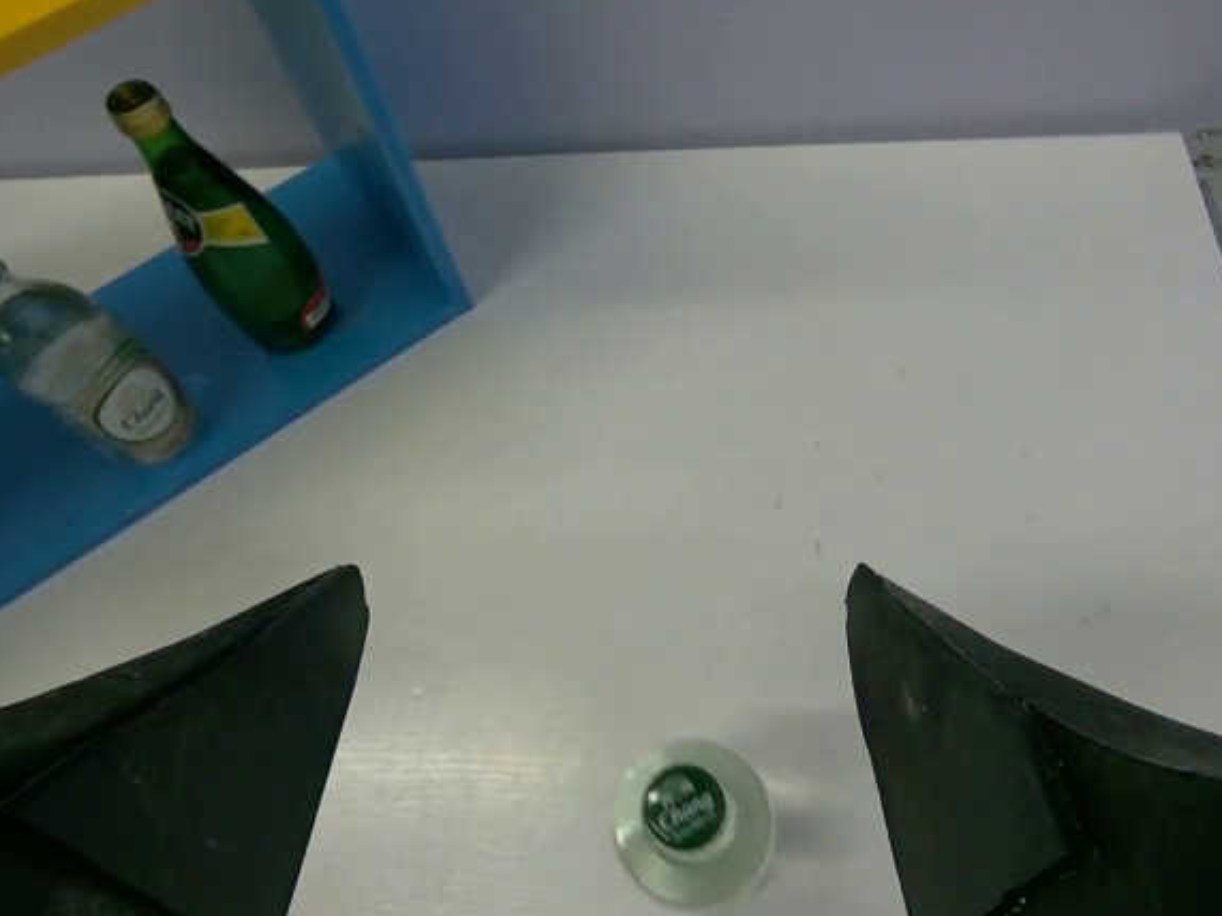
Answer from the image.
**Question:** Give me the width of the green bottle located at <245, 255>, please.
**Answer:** About 5.3 cm.

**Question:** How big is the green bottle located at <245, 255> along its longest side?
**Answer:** About 18.1 cm.

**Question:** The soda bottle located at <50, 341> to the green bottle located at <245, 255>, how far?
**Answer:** About 11.2 cm.

